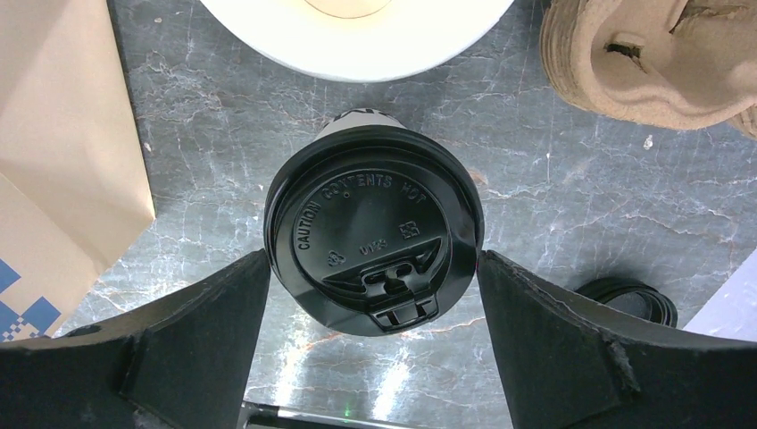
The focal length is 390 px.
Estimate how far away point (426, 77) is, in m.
0.233
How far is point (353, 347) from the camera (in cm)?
33.4
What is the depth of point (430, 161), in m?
0.137
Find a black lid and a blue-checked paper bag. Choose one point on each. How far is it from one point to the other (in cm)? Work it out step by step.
Black lid: pixel (374, 214), depth ~ 13.9 cm
Blue-checked paper bag: pixel (77, 212), depth ~ 20.0 cm
Offset across the image ~ 15.6 cm
Depth offset = 20.0 - 13.9 = 6.1 cm
Total distance = sqrt(offset across the image**2 + depth offset**2) = sqrt(15.6**2 + 6.1**2) = 16.8 cm
